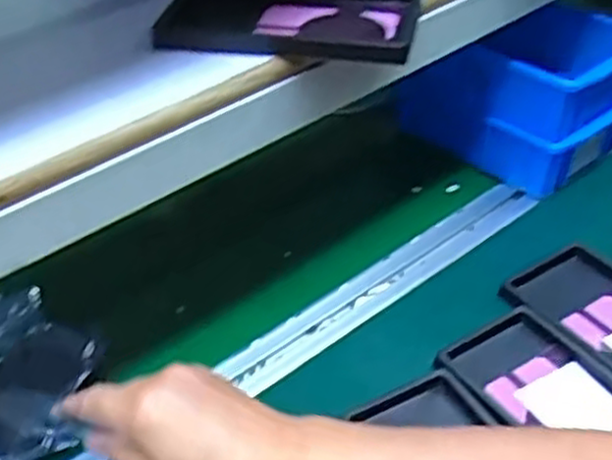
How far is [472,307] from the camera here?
2.130ft

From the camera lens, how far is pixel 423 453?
383 millimetres

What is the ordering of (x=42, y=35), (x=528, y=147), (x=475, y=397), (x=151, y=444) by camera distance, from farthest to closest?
(x=528, y=147) > (x=475, y=397) > (x=42, y=35) > (x=151, y=444)

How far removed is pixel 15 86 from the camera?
453mm

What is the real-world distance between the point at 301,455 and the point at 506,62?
1.431 ft

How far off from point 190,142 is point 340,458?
20.1 centimetres

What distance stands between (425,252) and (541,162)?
0.430 feet

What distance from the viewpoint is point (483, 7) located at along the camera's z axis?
592 mm

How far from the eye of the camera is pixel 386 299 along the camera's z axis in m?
0.648

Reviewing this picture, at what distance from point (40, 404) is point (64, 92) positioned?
0.676 feet

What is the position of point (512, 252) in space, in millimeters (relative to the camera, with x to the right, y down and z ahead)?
(175, 19, 677)

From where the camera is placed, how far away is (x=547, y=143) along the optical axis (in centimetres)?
70.0

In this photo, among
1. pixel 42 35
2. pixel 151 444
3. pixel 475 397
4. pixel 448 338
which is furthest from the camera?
pixel 448 338

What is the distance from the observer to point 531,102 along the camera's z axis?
699 mm

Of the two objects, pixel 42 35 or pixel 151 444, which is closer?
pixel 151 444

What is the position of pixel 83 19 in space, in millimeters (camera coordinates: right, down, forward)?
(-151, -142, 518)

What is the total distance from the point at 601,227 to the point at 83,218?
0.468 meters

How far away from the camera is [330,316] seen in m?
0.629

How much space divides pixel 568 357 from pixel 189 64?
348mm

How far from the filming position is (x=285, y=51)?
47.1 centimetres

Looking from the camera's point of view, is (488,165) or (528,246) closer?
(528,246)

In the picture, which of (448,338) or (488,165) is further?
(488,165)

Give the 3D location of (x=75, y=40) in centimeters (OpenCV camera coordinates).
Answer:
(-14.7, -12.0, 48.6)
